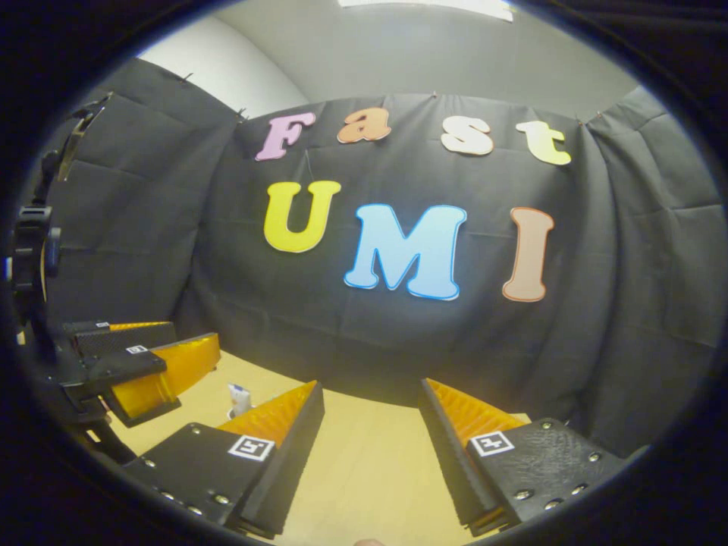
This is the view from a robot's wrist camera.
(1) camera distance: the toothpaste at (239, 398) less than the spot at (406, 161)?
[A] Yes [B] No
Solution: A
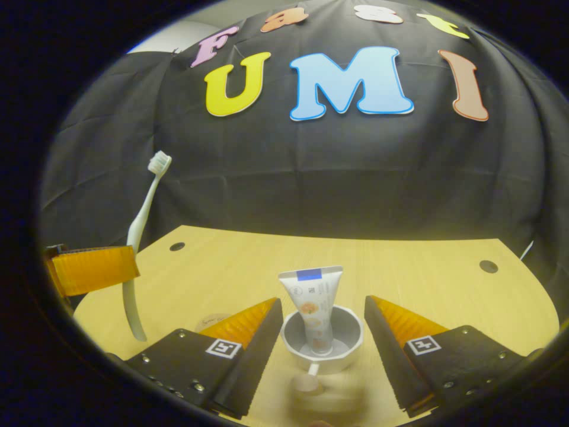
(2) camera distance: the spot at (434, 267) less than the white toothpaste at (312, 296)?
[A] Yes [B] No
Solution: B
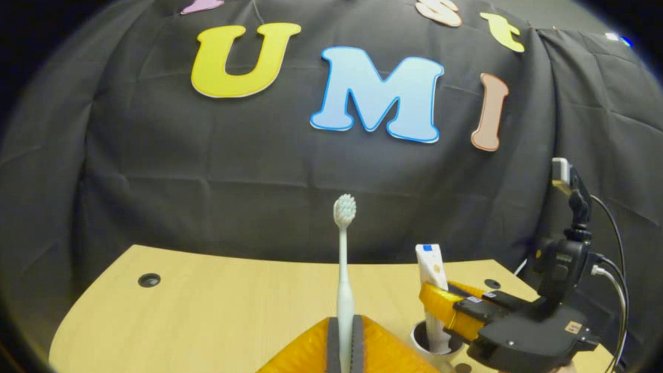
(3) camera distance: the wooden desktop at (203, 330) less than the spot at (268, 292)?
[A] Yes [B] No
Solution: A
